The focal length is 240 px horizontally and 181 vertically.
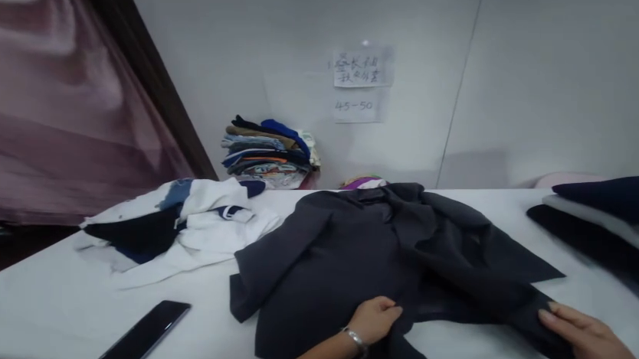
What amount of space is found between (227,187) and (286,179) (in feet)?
1.787

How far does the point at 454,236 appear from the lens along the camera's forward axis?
1.702 ft

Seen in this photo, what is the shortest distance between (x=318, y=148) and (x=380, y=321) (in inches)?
54.52

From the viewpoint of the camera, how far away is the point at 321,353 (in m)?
0.266

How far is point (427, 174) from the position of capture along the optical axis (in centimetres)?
156.9

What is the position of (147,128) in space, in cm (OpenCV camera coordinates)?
(-111.7, -41.7, 176.6)

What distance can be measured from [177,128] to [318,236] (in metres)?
1.779

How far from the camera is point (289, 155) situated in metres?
1.310

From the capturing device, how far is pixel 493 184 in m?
1.555

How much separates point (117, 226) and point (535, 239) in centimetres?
118.1

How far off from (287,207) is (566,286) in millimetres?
798

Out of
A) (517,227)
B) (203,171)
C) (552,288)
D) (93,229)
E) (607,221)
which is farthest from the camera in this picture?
(203,171)

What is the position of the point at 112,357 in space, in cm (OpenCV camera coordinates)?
(-36.5, 40.9, 36.3)

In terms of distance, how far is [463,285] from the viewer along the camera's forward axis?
378mm

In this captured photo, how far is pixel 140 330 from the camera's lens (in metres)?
0.413

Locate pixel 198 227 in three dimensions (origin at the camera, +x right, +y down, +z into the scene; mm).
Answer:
(-348, 185, 685)

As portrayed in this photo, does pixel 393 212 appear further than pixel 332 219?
Yes

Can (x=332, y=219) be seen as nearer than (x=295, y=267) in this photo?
No

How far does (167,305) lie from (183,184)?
490 mm

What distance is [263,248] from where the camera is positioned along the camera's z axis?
0.555m

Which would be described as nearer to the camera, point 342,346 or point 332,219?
point 342,346

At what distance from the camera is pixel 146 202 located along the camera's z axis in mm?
800

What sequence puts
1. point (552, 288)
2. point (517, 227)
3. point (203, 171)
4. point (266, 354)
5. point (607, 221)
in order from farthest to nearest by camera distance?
1. point (203, 171)
2. point (517, 227)
3. point (607, 221)
4. point (552, 288)
5. point (266, 354)
